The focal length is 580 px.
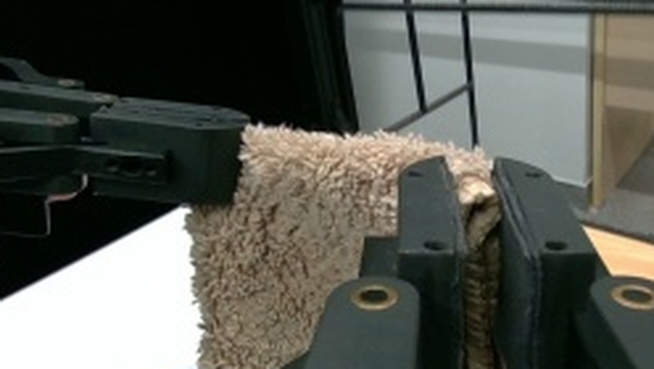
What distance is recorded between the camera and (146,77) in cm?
152.4

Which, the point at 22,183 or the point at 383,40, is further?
the point at 383,40

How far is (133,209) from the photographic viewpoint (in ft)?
5.85

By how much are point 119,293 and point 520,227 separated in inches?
21.25

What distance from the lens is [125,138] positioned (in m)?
0.17

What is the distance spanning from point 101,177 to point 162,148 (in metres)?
0.02

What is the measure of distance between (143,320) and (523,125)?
1326 millimetres

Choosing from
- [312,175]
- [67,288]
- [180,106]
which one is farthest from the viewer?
[67,288]

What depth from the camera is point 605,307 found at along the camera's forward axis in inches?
2.50

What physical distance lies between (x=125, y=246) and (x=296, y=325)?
51.4cm

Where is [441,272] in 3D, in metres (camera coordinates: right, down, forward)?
(0.015, 0.012, 0.074)

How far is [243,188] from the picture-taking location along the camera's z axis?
0.17 m

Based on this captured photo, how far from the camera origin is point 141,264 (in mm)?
606

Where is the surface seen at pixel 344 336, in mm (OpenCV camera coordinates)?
(2, 16, 61)

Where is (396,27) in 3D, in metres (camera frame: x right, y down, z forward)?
(0.225, -0.499, 1.796)

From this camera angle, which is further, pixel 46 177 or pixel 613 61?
pixel 613 61

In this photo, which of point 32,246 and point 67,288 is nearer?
point 67,288

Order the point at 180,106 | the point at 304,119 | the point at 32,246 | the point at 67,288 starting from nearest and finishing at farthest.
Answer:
1. the point at 180,106
2. the point at 67,288
3. the point at 32,246
4. the point at 304,119

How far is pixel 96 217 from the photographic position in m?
1.71

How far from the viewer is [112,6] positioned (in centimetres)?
142.3

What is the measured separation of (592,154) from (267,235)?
1.51 m

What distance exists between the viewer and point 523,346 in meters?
0.08

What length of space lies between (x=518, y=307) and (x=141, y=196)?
0.399ft
